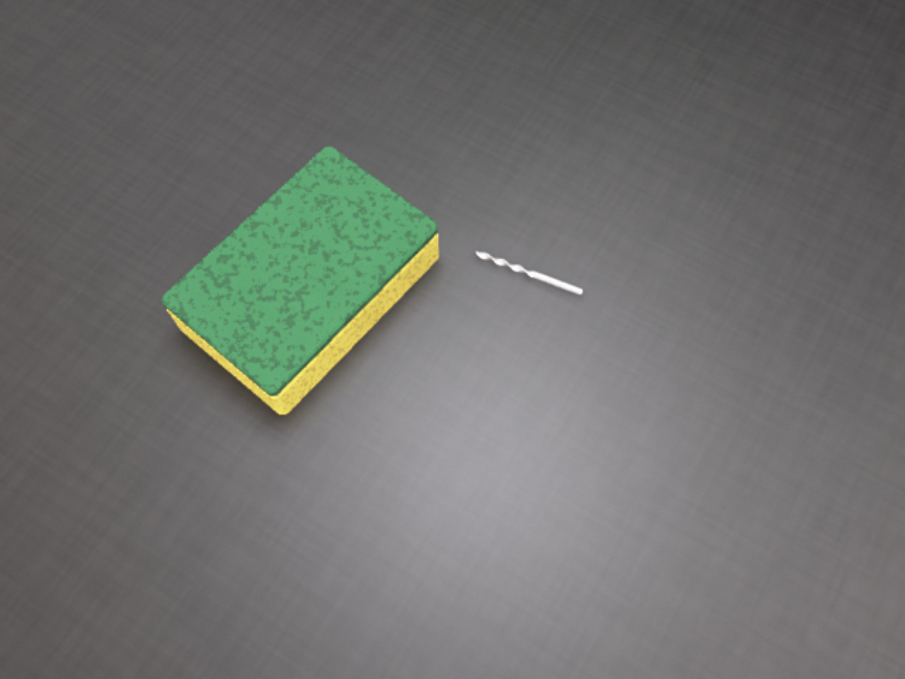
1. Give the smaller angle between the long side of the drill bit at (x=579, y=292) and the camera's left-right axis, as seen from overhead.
24°
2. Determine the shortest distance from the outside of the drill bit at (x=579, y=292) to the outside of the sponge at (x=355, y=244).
0.7 inches
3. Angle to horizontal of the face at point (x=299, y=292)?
0°
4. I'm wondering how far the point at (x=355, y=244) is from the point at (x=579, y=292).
4.3 inches
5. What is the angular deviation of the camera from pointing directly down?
25°
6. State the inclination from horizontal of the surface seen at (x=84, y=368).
0°
